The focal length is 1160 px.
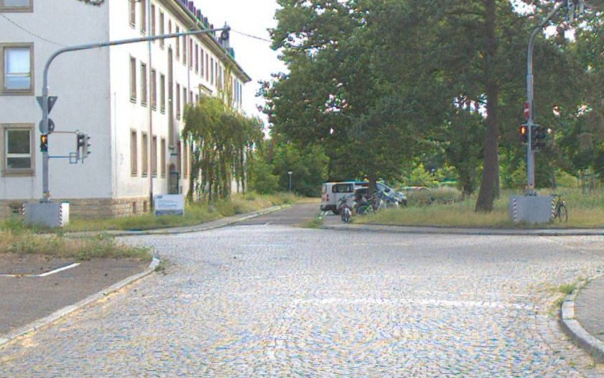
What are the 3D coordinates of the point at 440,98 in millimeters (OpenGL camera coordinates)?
(5336, 3289, -44319)

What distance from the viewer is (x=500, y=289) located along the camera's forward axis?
693 inches

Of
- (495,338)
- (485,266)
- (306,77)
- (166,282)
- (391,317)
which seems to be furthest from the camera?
(306,77)

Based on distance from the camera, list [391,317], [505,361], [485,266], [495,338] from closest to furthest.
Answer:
[505,361] → [495,338] → [391,317] → [485,266]

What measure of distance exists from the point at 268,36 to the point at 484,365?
52.5m

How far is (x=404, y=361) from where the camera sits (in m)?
10.5

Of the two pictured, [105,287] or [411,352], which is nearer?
[411,352]

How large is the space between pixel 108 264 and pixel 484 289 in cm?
869

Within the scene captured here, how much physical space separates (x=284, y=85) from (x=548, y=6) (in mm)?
22616

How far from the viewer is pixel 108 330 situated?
13.3 meters

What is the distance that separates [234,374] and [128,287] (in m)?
10.1

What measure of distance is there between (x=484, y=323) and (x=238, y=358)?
13.2ft

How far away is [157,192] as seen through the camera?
2539 inches

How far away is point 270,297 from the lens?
16.7 m

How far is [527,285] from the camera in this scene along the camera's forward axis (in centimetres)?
1823

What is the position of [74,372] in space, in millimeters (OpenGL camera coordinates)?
(-1985, -1523, -10239)

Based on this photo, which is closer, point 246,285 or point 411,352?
point 411,352

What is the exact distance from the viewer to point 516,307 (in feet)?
50.0

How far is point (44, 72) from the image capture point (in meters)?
52.6

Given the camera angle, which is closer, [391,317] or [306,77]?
[391,317]

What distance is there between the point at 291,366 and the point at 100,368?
5.68ft

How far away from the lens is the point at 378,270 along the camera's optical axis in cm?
2108

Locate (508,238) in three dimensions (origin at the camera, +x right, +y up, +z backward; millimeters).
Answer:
(5807, -1334, -32476)
